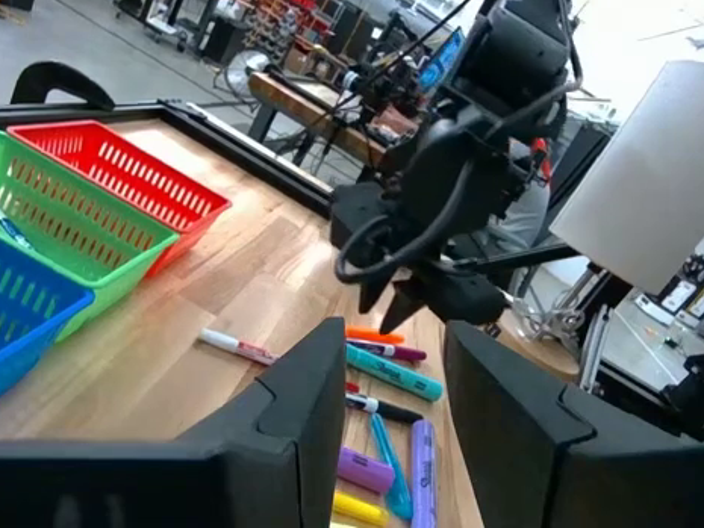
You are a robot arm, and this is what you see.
Does the red basket @ [77, 142] appear somewhere other than left of the photo's centre?
no
To blur out the part of the green basket @ [94, 238] for privacy, which half of the image should I blur, left or right?
left
Suppose the image is cut in two down the middle and only the right piece is saved. Is the part of the green basket @ [94, 238] in the saved piece?
no
